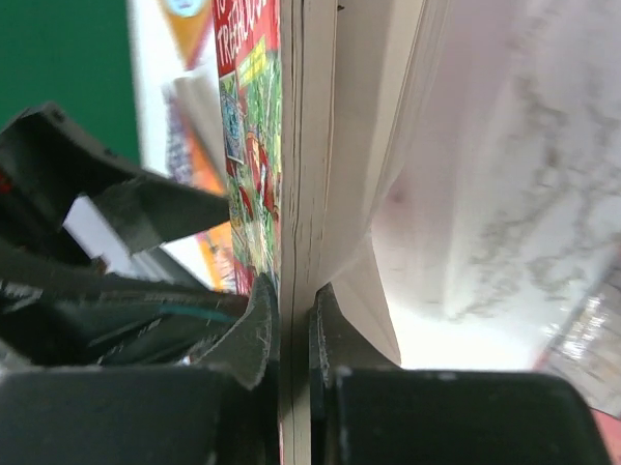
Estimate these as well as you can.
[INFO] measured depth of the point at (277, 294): 0.118m
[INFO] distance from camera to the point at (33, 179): 0.201m
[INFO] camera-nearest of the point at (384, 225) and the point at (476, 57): The point at (476, 57)
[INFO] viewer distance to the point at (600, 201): 0.139m
